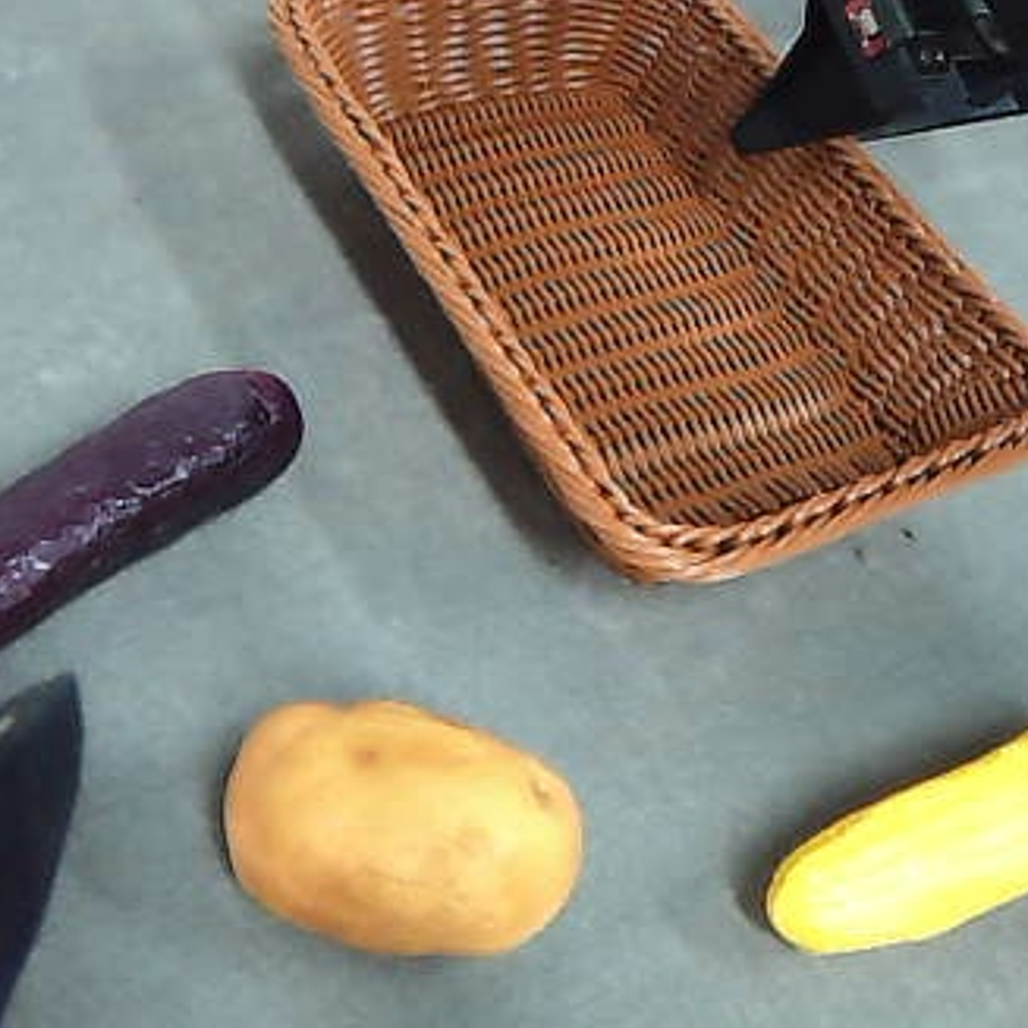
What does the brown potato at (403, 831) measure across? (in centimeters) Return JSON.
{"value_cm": 5.9}
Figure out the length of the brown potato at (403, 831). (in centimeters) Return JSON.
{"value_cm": 9.3}
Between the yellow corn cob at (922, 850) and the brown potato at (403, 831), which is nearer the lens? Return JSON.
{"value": "brown potato"}
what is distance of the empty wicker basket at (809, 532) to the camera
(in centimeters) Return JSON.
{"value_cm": 42.9}
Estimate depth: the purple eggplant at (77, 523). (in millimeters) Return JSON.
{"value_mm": 404}
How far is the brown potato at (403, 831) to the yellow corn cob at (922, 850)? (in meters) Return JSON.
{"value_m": 0.150}
